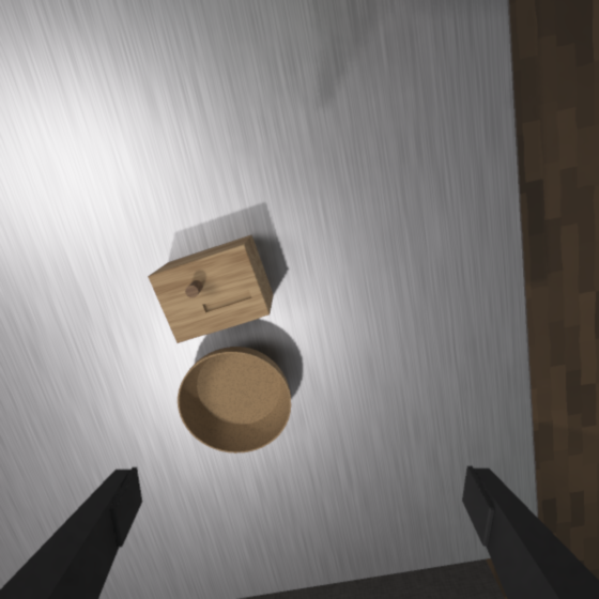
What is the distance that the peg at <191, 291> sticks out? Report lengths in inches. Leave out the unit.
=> 0.5
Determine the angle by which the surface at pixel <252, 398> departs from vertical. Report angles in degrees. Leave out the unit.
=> 90
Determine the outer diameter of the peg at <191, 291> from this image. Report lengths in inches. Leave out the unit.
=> 0.3
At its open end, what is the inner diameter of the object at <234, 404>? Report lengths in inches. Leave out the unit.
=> 3.0
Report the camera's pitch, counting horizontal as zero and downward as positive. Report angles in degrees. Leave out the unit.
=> 73
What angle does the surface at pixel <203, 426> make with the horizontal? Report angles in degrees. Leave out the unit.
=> 73
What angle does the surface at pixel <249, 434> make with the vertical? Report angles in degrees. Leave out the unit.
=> 20
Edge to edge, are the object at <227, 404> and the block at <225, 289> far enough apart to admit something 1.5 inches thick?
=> No.
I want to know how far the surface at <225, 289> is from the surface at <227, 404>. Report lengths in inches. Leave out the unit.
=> 4.2
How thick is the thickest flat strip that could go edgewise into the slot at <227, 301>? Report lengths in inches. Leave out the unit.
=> 0.2
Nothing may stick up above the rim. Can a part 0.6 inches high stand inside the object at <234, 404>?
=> Yes.
